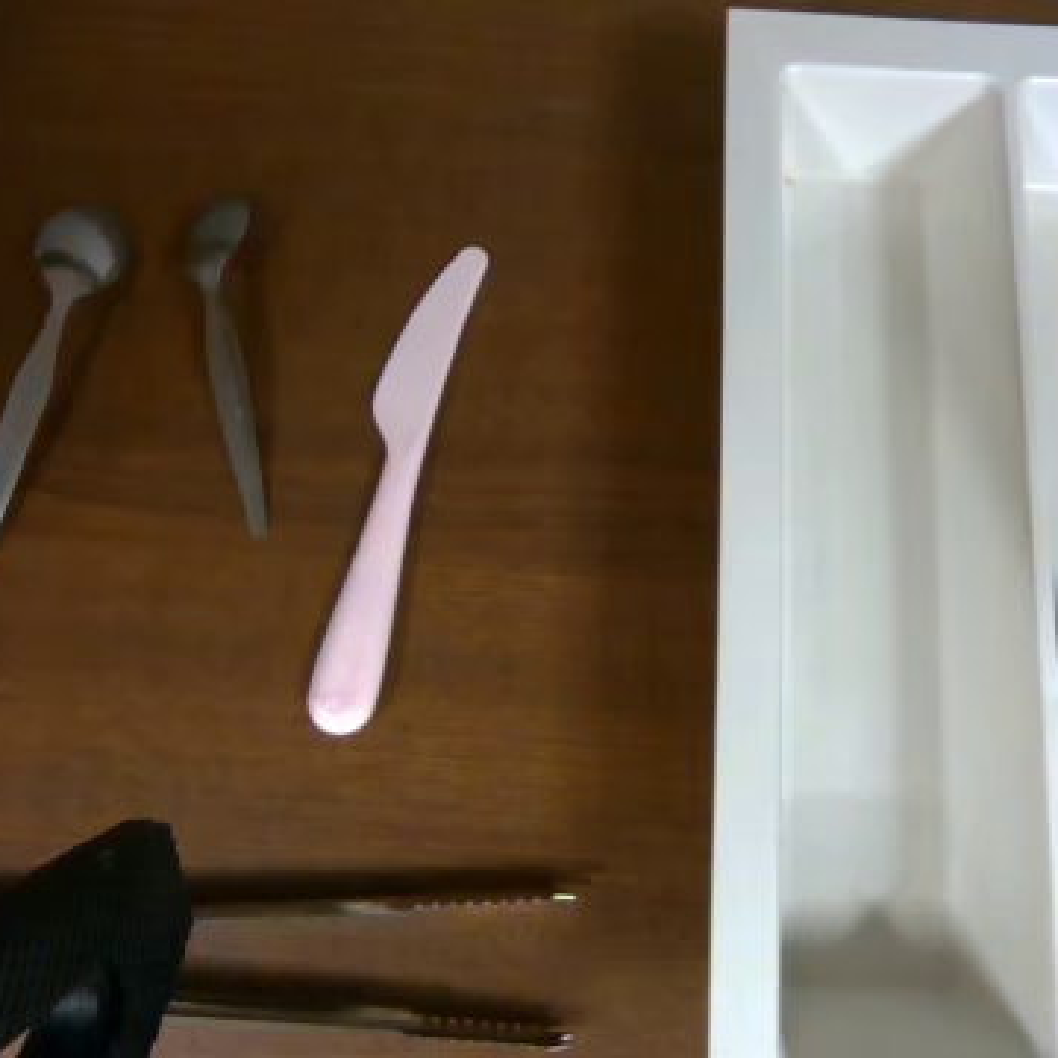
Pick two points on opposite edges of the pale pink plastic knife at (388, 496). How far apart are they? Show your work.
Actual size ≈ 16.5 cm
Endpoints: (329, 732), (447, 265)
Apparent size = √((447 − 329)² + (732 − 265)²) = 482 px
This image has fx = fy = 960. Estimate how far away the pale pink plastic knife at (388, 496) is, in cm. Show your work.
Depth = focal length × actual size ÷ apparent size = 960 × 16.5 ÷ 482 = 32.9 cm
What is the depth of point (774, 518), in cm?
27.1
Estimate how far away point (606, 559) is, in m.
0.317
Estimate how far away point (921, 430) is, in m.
0.329
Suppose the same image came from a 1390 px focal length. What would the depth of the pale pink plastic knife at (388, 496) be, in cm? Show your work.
Depth = focal length × actual size ÷ apparent size = 1390 × 16.5 ÷ 482 = 47.6 cm
